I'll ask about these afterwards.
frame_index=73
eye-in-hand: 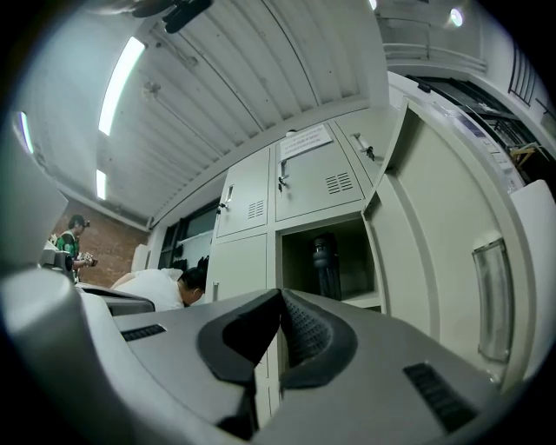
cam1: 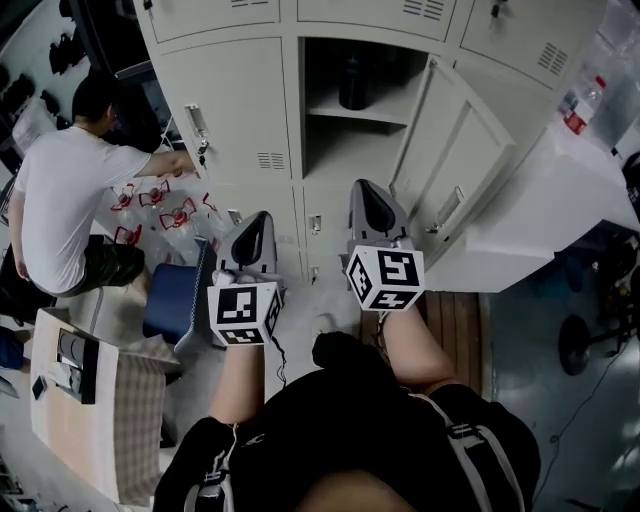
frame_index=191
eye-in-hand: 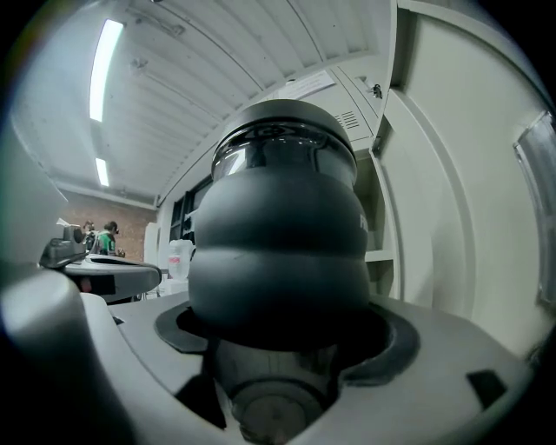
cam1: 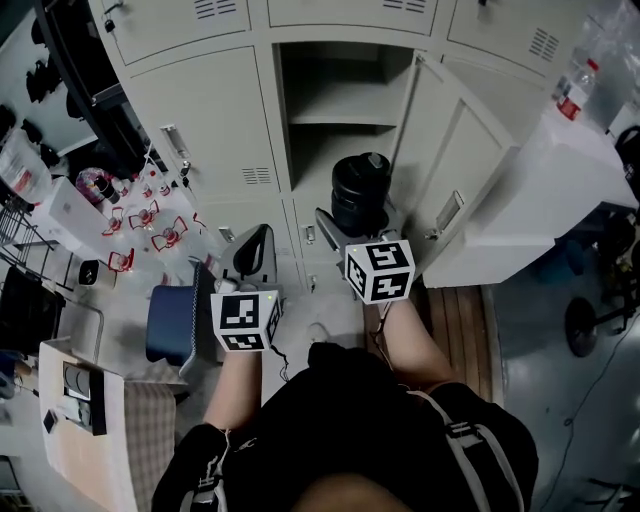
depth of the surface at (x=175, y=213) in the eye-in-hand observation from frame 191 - 323.3 cm
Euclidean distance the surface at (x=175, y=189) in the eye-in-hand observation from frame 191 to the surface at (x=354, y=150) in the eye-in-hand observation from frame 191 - 378.6 cm
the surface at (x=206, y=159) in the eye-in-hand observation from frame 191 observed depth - 192.5 cm
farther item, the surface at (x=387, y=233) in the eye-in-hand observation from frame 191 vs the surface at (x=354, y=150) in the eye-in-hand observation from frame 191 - The surface at (x=387, y=233) in the eye-in-hand observation from frame 191
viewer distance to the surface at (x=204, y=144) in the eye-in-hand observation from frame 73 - 162.8 cm
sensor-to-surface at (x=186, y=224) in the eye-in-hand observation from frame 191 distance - 270.8 cm
